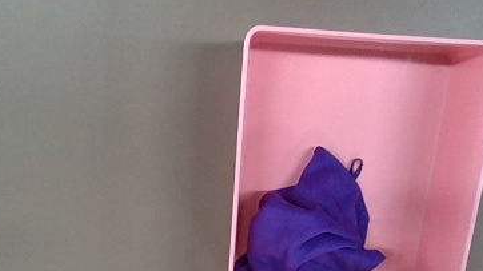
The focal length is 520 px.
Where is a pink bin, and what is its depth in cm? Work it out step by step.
Pixel: (408, 103)
Edge pixels: (235, 185), (478, 201)
Apparent size = sqrt((478 - 235)**2 + (201 - 185)**2) = 244 px
Actual size ~ 25.5 cm
Distance = focal length * actual size / apparent size = 520 * 25.5 / 244 = 54.3 cm
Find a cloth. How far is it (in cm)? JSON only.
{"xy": [311, 223], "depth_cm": 55.0}
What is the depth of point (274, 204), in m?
0.565
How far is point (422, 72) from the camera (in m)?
0.563
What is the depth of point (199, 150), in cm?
58.7
